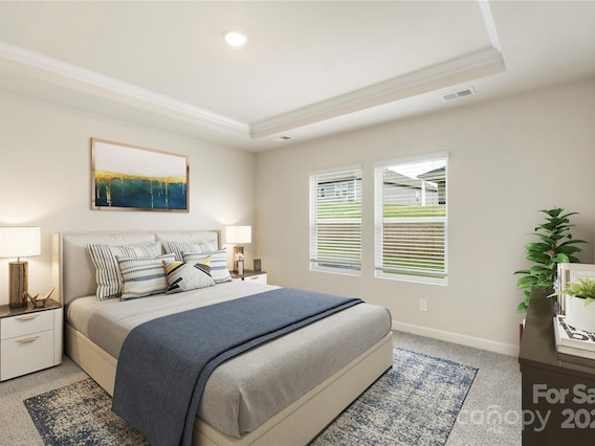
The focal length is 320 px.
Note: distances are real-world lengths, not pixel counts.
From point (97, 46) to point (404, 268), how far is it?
3578mm

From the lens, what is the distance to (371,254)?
13.0ft

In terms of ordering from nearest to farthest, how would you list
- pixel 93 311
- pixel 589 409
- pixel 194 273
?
pixel 589 409
pixel 93 311
pixel 194 273

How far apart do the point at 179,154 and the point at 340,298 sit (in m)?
2.86

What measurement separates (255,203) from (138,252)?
2252 mm

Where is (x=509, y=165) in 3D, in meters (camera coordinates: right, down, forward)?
(2.01, -0.54, 2.98)

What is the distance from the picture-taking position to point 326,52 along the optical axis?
254cm

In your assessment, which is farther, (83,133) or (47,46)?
(83,133)

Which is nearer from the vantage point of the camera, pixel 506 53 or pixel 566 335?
pixel 566 335

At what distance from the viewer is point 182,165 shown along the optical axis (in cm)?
427

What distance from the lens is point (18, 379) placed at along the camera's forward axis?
8.81 feet

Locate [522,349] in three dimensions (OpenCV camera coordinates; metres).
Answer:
(0.85, 0.48, 1.19)

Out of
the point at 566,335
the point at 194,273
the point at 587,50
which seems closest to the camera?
the point at 566,335

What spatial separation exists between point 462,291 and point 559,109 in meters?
1.88

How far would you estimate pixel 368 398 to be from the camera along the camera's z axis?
7.58 feet

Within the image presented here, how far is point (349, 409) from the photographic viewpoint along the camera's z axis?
218 cm

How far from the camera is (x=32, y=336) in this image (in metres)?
2.77

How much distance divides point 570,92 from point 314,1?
236 centimetres

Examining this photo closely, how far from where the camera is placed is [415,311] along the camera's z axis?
11.8 feet

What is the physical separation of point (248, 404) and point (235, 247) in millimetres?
3391

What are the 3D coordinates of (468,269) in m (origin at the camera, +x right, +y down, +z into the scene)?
(1.76, 0.48, 3.24)

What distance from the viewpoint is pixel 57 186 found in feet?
10.7

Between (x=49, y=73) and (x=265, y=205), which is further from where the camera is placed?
(x=265, y=205)
